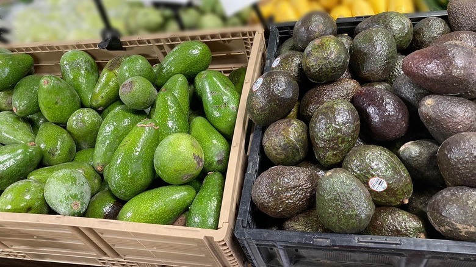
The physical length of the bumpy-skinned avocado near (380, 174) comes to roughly 100 millimeters.
